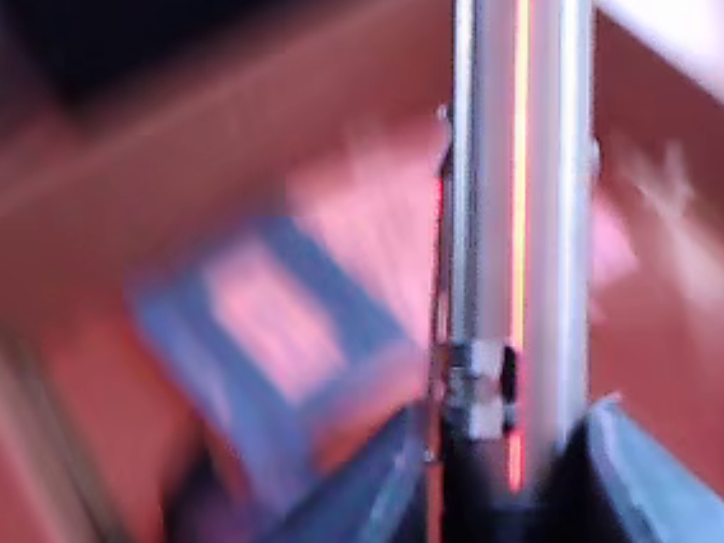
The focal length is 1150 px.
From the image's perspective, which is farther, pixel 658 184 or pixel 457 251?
pixel 658 184

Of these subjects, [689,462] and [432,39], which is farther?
[432,39]

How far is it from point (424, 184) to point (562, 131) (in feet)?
0.871

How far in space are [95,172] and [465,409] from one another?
23.6 cm

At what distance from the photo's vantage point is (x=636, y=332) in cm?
34.6

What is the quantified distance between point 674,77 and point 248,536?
0.569ft

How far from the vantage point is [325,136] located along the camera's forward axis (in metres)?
0.380

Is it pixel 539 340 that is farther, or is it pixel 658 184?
pixel 658 184

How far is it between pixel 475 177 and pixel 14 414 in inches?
8.02

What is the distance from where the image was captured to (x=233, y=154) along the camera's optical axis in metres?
0.363

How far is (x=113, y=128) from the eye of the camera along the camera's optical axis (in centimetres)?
33.9

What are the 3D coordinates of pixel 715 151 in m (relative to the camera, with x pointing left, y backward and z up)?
(-0.103, -0.329, 0.035)

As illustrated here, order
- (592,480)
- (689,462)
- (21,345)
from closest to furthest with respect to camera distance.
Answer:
(592,480)
(689,462)
(21,345)

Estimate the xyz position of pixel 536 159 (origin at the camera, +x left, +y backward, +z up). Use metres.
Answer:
(-0.019, -0.125, 0.012)

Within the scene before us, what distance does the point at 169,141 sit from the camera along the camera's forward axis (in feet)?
1.136

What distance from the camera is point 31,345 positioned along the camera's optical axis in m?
0.371

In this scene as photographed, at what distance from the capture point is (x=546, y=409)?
0.399 feet

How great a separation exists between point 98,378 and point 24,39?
163mm

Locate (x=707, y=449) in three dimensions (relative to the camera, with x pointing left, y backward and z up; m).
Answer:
(-0.097, -0.320, -0.050)

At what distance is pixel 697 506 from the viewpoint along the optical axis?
0.336 ft

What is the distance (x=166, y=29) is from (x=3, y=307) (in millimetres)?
146

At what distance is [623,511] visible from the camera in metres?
0.104

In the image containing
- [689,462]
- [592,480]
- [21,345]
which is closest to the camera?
[592,480]
